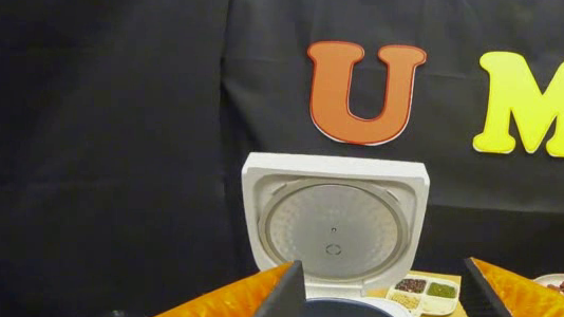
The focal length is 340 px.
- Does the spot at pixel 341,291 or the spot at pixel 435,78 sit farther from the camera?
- The spot at pixel 435,78
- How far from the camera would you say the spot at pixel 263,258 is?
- Roughly 43.9 cm
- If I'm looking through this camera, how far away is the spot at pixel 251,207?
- Roughly 39.7 cm
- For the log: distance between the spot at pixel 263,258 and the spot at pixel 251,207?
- Roughly 9.5 cm
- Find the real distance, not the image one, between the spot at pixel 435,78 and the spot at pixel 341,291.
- Roughly 57.4 cm
